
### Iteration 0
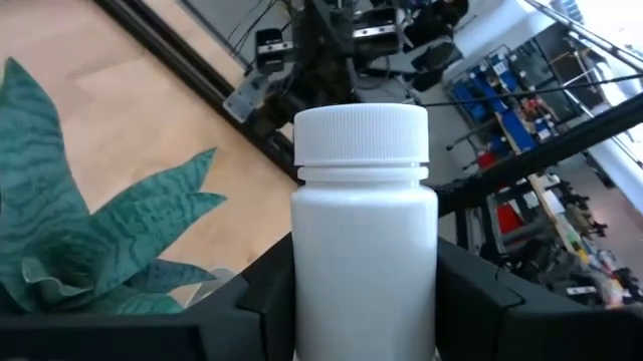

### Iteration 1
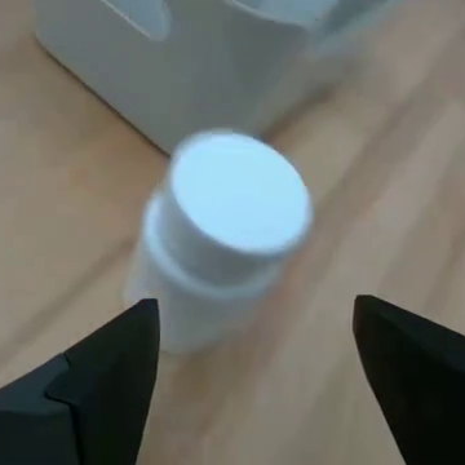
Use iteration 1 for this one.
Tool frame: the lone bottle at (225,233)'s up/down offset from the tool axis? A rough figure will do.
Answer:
26 mm up
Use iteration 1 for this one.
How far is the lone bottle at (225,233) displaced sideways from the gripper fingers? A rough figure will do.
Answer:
8 mm left
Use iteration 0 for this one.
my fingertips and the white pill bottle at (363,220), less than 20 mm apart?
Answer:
no
